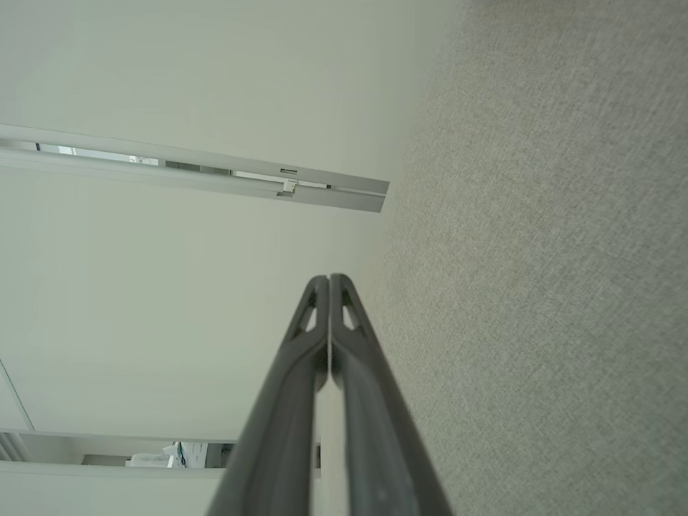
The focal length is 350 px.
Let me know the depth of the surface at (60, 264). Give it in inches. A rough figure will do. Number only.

32

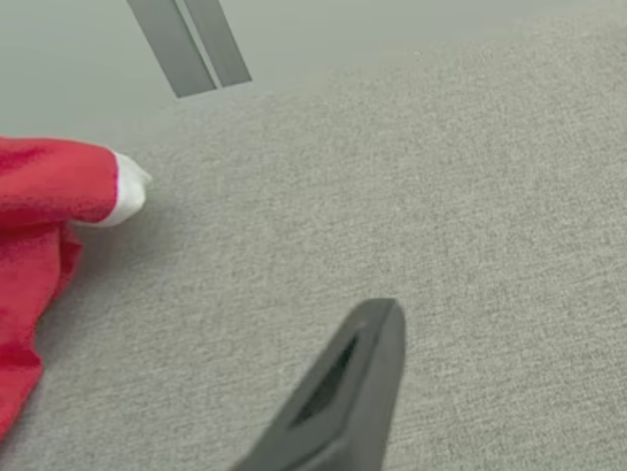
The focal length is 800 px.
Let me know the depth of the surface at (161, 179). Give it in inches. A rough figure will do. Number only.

16

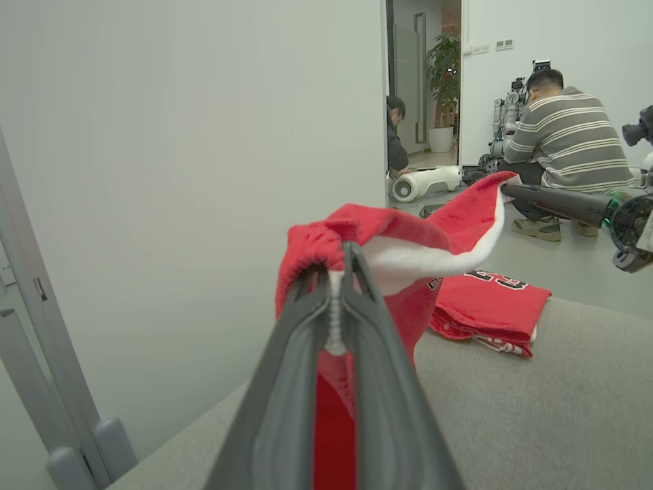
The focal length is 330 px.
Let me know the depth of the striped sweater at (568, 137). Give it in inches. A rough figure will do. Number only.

58

